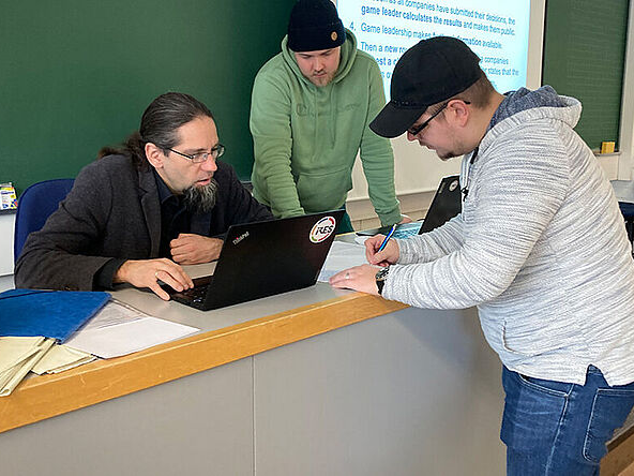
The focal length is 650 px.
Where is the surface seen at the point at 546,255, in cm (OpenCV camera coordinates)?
(44, 3, 123)

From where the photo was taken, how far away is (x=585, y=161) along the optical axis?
47.3 inches

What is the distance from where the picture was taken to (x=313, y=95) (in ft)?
8.39

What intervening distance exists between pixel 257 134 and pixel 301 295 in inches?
47.2

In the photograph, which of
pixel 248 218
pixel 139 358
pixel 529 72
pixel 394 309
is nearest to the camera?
pixel 139 358

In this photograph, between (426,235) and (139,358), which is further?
(426,235)

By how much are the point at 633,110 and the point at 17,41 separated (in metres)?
5.31

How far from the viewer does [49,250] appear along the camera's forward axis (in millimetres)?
1548

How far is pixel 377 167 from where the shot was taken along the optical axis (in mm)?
2730

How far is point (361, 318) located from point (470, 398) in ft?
1.83

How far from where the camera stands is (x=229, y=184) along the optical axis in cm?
209

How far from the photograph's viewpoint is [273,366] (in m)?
1.27

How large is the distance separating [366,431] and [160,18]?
1803 millimetres

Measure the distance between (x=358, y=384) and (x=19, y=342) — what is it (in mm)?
734

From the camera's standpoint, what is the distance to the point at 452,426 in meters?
1.75

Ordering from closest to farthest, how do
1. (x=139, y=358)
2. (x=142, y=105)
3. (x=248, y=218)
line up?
(x=139, y=358)
(x=248, y=218)
(x=142, y=105)

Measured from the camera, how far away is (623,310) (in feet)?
4.11

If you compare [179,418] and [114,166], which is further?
[114,166]

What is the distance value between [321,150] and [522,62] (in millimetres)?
2487

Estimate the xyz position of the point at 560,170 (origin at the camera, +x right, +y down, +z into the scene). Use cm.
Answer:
(43, -12, 115)

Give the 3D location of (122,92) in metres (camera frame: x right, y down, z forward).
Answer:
(-0.75, -0.56, 2.46)

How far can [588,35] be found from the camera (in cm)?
534

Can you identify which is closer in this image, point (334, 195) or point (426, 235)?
point (426, 235)
